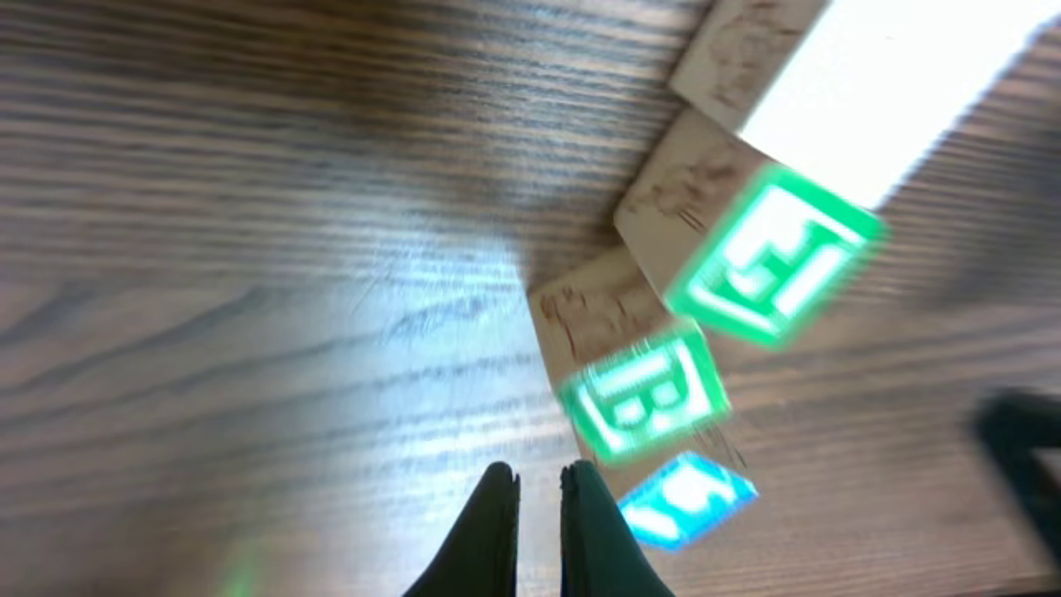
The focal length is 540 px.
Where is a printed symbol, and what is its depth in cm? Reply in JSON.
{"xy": [693, 491], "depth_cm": 13.0}
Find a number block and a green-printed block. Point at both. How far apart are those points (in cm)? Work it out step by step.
Number block: at (632, 370), depth ≈ 10.1 cm
Green-printed block: at (793, 237), depth ≈ 8.8 cm
Difference in the image plane ≈ 3.4 cm
Depth difference = 10.1 − 8.8 = 1.3 cm
Distance = √(difference in the image plane² + depth difference²) = √(3.4² + 1.3²) = 3.6 cm
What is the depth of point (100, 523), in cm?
14.6
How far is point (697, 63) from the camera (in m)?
0.093
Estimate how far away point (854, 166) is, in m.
0.082
